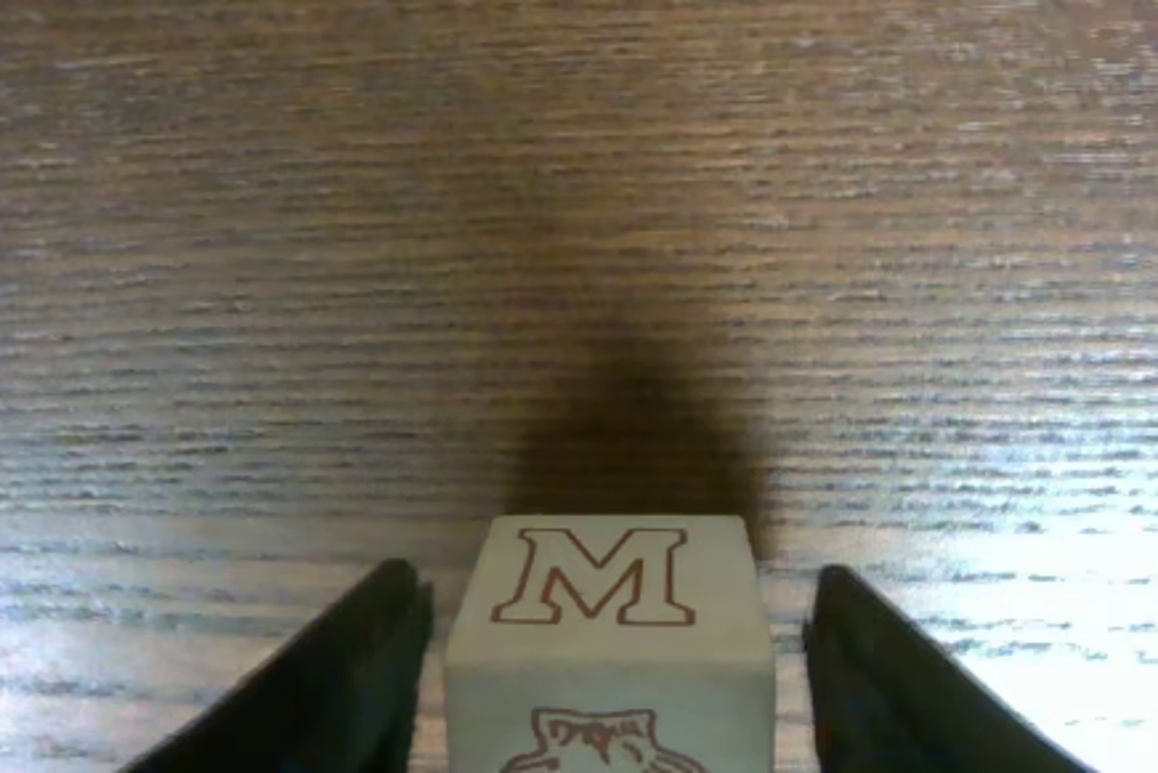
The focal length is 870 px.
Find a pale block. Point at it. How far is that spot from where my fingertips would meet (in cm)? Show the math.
Where the fingertips would meet: pixel (609, 608), depth ≈ 9.5 cm
Pale block: pixel (609, 644), depth ≈ 7.6 cm
Ahead = object depth - fingertip depth = 7.6 - 9.5 = -1.9 cm
Right of the fingertips ≈ 0.0 cm
Down from the fingertips ≈ -0.4 cm
Distance = √(ahead² + right² + down²) = √((-1.9)² + 0.0² + (-0.4)²) = 1.9 cm
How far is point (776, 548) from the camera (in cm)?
10.7
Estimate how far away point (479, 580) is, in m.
0.086
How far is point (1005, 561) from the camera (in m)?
0.107
